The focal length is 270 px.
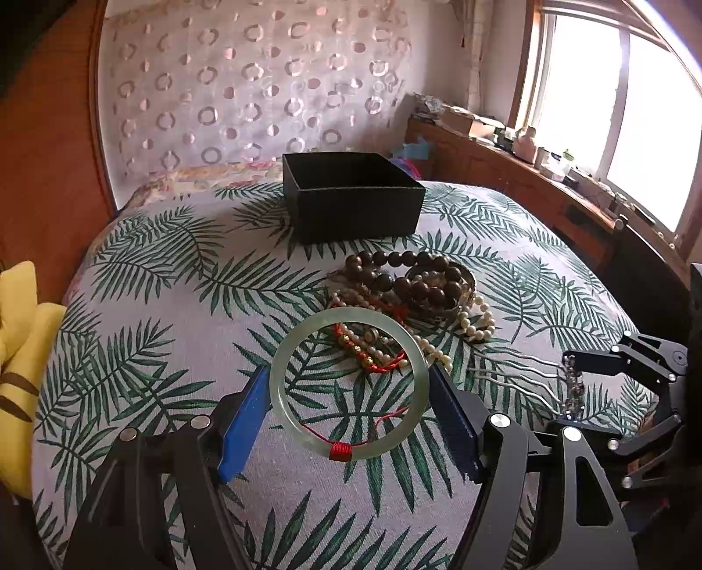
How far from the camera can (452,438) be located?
8.0 cm

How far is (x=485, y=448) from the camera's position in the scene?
0.214ft

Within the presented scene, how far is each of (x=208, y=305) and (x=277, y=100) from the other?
197.8cm

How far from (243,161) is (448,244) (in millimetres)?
1981

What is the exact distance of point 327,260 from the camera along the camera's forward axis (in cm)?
23.7

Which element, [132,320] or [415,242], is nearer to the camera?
[132,320]

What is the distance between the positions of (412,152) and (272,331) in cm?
188.6

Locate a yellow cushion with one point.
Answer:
(18,316)

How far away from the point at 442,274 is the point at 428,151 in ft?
6.220

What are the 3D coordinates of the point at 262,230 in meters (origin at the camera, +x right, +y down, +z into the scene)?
(-0.091, -0.070, 0.263)

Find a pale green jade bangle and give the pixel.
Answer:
(285, 390)

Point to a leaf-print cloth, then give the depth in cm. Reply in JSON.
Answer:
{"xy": [176, 285], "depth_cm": 19.7}

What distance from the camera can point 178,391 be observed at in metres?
0.135

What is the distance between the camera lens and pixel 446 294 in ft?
0.631

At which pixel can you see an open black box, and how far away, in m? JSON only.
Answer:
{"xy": [351, 197], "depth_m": 0.227}

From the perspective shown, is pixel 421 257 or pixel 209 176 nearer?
pixel 421 257

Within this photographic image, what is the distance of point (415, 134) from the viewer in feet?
6.087

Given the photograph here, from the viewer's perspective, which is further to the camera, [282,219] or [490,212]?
[490,212]

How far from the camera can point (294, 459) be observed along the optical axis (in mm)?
120

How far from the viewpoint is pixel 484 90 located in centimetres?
145.8

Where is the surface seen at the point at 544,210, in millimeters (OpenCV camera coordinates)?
(984, -448, 1057)
